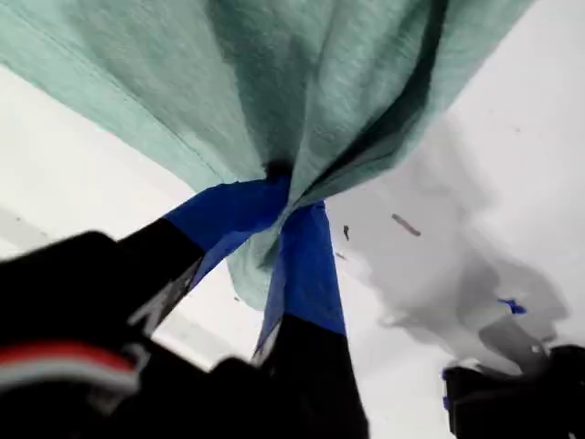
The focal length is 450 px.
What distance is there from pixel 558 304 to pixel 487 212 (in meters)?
0.072

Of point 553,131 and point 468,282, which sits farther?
point 468,282

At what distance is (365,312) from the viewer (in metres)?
0.233

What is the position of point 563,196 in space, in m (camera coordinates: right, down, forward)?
(0.090, -0.008, 0.149)

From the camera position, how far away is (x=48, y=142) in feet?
0.593

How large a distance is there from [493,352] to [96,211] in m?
0.213

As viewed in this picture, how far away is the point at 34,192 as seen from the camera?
212mm

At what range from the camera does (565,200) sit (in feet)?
0.493

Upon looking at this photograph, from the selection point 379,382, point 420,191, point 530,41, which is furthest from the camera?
point 379,382

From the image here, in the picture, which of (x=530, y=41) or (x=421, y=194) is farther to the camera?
(x=421, y=194)

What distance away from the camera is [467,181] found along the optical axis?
0.150 metres

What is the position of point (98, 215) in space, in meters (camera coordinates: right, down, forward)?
(-0.092, -0.002, 0.217)

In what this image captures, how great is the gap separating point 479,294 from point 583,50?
12.1 centimetres

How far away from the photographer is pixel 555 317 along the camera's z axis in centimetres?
20.6

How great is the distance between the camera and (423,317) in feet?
0.749

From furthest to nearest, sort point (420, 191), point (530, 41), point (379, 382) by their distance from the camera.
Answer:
1. point (379, 382)
2. point (420, 191)
3. point (530, 41)

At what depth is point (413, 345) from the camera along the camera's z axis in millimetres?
252

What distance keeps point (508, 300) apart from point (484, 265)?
0.098 feet

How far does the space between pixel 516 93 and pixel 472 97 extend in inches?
0.44

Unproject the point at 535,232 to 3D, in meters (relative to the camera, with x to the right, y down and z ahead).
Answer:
(0.090, 0.005, 0.165)

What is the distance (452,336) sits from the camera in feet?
0.774

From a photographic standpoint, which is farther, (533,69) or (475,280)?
(475,280)

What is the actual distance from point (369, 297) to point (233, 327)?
0.280ft
